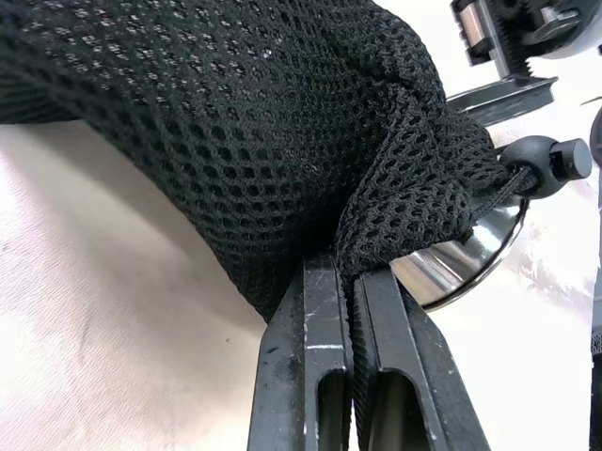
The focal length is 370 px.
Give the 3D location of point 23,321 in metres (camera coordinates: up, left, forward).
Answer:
(-0.022, 0.065, 0.085)

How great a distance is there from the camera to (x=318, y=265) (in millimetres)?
78

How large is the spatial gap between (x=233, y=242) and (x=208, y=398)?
0.156 ft

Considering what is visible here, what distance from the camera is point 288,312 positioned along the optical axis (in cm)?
6.8

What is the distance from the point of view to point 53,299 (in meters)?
0.089

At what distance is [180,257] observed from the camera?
4.09 inches

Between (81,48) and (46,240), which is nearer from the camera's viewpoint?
(81,48)

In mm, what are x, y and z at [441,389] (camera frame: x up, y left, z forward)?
(-25, -21, 57)

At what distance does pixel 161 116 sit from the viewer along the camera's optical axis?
6.4 centimetres

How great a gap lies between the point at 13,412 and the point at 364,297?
80 mm

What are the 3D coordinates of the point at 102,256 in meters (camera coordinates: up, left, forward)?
(-0.007, 0.053, 0.096)

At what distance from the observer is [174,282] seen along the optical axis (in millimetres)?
102

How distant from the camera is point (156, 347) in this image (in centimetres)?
9.7

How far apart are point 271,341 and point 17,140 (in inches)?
3.37

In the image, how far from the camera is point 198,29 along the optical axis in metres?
0.066

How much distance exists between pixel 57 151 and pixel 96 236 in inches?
0.99

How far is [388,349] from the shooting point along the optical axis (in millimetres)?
60

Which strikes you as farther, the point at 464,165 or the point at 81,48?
the point at 464,165

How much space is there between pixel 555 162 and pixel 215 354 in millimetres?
113

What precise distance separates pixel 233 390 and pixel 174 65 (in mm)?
84
